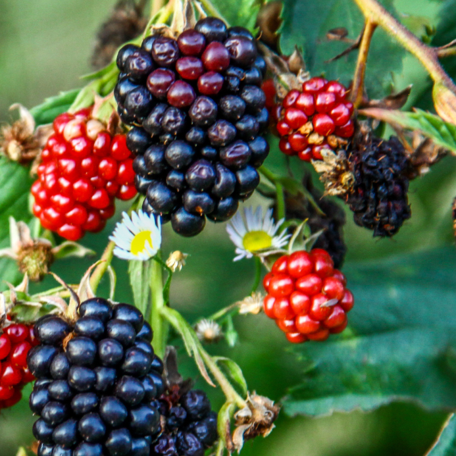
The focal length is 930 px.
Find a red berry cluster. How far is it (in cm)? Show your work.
Position in the image: (81, 176)
Opposite edges: (66, 239), (91, 108)
Size in pixels = √((91 − 66)² + (239 − 108)²) = 133 px
Physical size ≈ 1.8 cm
Depth = focal length × physical size ÷ size in pixels = 930 × 1.8 ÷ 133 = 12.6 cm
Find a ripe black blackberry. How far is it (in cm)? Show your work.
Position in the image: (193, 120)
Opposite edges: (193, 235), (197, 22)
Size in pixels = √((197 − 193)² + (235 − 22)²) = 213 px
Physical size ≈ 2.6 cm
Depth = focal length × physical size ÷ size in pixels = 930 × 2.6 ÷ 213 = 11.4 cm
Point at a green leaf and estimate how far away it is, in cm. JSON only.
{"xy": [14, 200], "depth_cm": 13.7}
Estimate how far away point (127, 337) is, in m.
0.110
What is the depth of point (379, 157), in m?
0.121
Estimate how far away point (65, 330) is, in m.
0.113
